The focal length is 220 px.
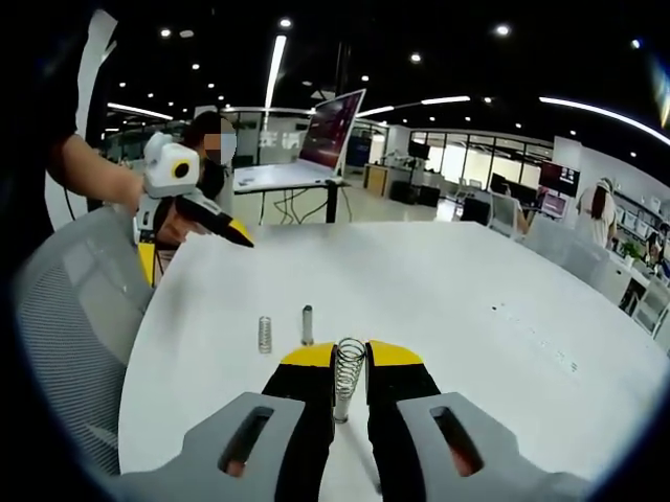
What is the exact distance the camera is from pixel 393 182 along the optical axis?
4.914m

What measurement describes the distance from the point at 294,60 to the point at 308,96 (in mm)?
1776

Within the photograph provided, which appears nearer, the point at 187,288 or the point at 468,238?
the point at 187,288

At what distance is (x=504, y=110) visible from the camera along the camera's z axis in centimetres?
318.4

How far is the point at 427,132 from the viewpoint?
540.0 centimetres

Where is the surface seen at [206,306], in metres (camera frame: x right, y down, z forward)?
(-0.203, 0.089, 0.275)

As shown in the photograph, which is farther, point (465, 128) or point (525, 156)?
point (465, 128)

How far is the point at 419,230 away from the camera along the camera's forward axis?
0.727 metres

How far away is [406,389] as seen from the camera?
0.209 feet

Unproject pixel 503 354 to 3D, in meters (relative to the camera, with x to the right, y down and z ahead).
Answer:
(0.233, 0.157, 0.235)

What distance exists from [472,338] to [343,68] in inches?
31.22

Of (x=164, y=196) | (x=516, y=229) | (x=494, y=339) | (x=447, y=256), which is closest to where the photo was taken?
(x=164, y=196)

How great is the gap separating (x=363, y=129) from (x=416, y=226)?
17.903 ft

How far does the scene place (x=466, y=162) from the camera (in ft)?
16.227

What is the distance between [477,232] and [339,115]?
2.358 feet

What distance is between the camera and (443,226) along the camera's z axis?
0.834 m

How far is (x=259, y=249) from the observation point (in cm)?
47.2

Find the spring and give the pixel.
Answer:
(351, 378)
